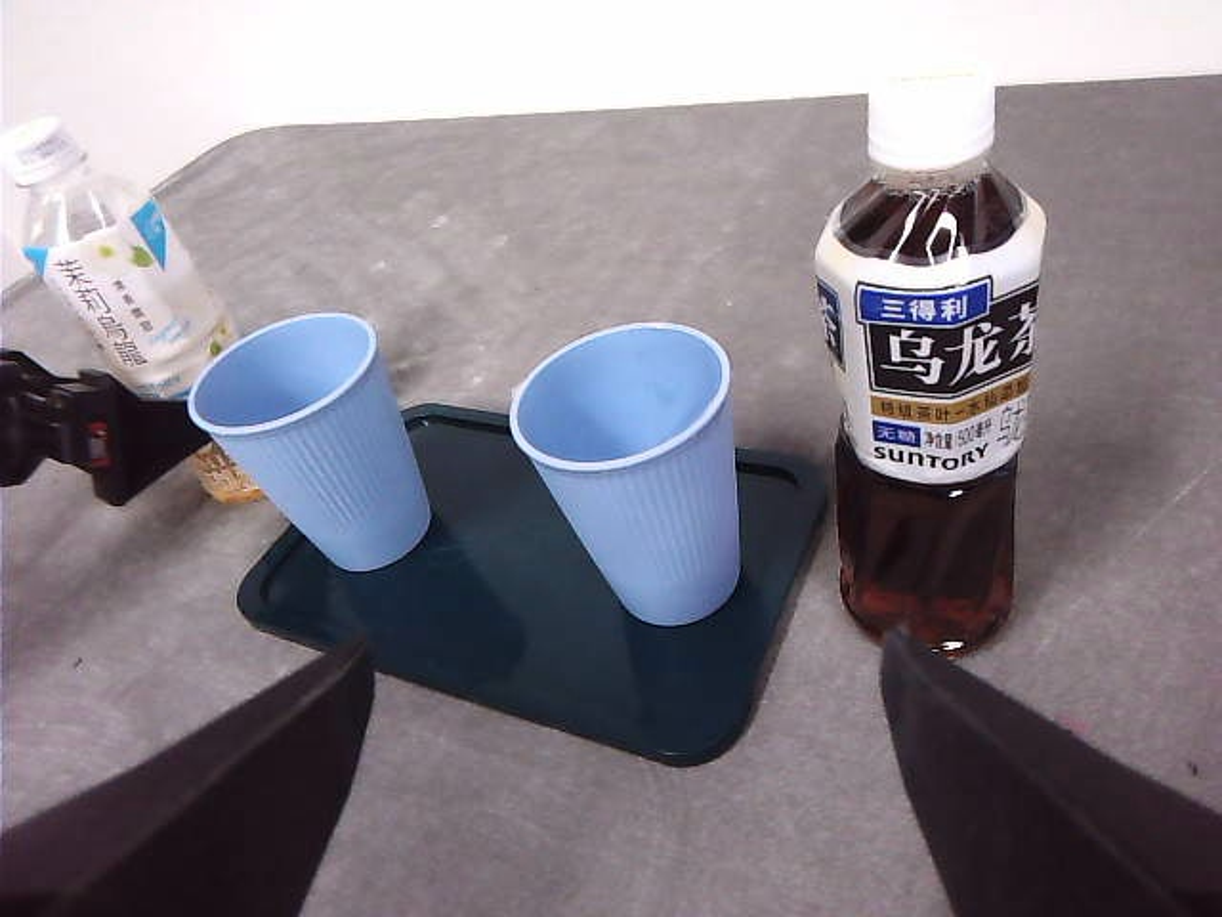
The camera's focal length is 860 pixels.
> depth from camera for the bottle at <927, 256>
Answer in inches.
8.6 inches
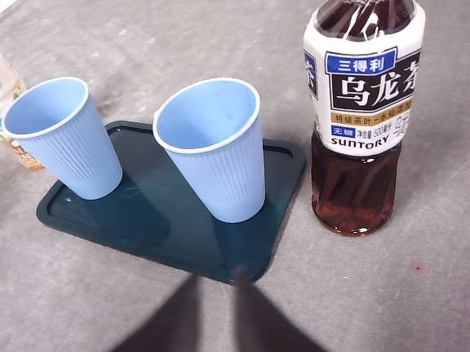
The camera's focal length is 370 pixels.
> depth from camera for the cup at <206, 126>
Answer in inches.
12.7 inches
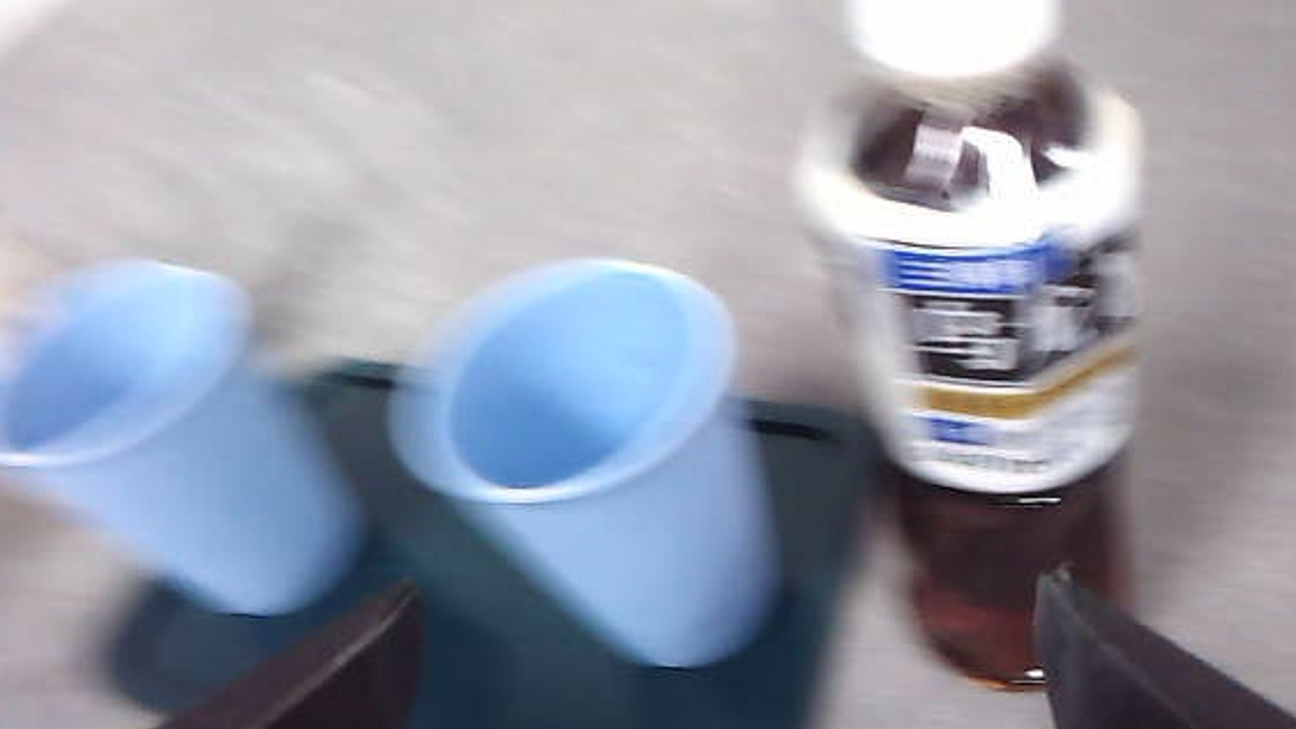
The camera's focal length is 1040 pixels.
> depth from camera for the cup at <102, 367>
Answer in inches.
14.0 inches
